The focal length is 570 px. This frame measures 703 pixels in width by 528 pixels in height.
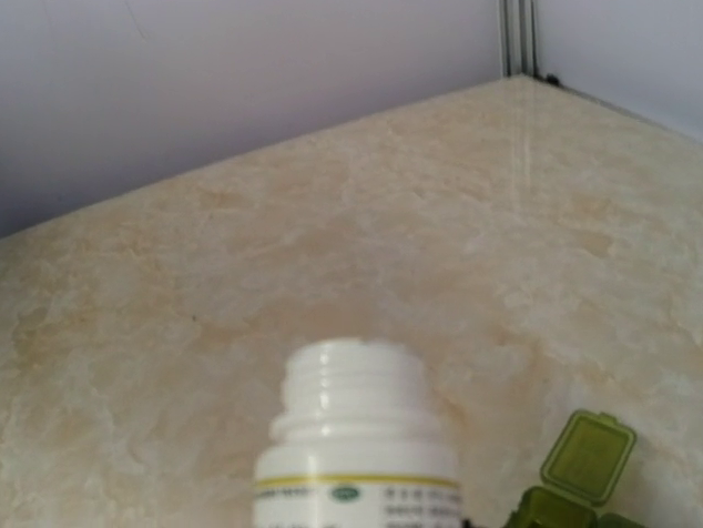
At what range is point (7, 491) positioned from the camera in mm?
259

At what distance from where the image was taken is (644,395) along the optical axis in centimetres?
25.0

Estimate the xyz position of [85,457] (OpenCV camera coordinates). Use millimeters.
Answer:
(-140, 102, 274)

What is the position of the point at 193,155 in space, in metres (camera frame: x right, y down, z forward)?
(-0.177, -0.121, 0.614)

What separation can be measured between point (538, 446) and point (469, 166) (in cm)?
29.0

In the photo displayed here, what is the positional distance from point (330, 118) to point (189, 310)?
1.193 ft

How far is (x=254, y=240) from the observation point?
0.433m

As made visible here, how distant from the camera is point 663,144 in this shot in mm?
459

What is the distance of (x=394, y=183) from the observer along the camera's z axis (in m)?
0.474

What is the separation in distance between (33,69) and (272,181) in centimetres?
27.4

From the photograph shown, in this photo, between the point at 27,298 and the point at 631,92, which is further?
the point at 631,92

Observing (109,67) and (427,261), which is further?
(109,67)

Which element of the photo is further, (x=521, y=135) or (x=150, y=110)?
(x=150, y=110)

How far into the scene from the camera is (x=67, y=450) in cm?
27.9

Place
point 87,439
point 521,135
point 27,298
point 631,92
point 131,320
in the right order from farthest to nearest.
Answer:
point 631,92, point 521,135, point 27,298, point 131,320, point 87,439

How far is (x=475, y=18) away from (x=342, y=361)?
2.262 feet

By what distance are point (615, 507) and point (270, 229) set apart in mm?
319

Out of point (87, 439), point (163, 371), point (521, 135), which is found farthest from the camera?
point (521, 135)

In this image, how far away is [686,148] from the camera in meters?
0.448

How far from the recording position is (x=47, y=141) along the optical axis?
54.4 cm

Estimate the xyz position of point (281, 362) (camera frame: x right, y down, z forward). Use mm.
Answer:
(-40, 55, 314)

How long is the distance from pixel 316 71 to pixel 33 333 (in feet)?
1.359

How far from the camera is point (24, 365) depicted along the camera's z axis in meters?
0.346
